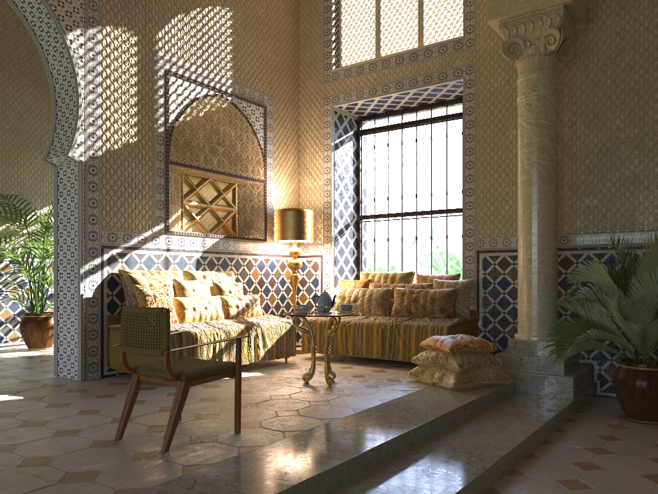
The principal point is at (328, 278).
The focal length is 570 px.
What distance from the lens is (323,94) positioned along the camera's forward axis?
11.8 metres

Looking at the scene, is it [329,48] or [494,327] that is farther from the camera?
[329,48]

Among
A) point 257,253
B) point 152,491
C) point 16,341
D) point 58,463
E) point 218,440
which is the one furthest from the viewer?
point 16,341

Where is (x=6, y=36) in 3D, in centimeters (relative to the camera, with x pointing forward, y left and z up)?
(1209, 686, 513)

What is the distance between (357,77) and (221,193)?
3586 millimetres

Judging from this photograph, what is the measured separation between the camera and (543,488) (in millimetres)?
4946

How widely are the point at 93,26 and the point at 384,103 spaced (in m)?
5.54

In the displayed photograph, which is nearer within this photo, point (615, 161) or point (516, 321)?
point (615, 161)

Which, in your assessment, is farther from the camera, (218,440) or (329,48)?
(329,48)

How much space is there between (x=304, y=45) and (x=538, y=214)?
21.3ft

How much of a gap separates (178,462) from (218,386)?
322 cm

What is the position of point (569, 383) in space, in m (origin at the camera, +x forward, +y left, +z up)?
(7.80, -3.30, -1.43)

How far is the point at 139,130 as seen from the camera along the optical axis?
8.84 m

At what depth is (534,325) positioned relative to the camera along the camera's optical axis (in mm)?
8416

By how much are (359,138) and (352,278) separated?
3054 millimetres

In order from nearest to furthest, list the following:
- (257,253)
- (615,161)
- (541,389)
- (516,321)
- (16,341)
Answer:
(541,389) → (615,161) → (516,321) → (257,253) → (16,341)

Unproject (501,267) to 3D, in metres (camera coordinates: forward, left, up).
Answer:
(9.64, -2.92, 0.18)

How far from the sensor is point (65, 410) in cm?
626

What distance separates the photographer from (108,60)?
841 cm

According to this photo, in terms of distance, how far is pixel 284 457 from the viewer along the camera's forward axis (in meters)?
4.63

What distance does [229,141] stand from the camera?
10432mm

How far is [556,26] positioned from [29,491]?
851 cm

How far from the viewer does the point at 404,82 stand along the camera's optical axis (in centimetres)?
1069
